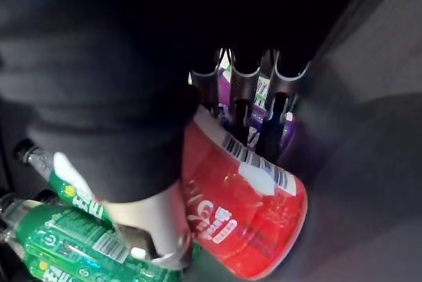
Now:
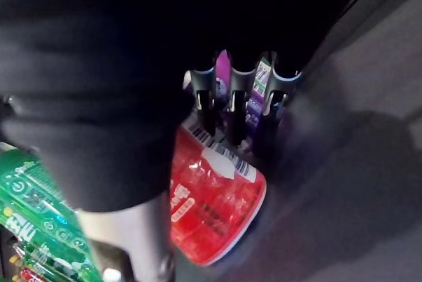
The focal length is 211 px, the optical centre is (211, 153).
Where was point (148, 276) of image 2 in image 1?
moved
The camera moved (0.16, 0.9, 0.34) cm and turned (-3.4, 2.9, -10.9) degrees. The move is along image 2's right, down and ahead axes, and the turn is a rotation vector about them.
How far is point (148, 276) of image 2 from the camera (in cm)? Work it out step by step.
Same point in image 1: it moved, so can't triangulate
Depth by eye ≈ 7.7 cm
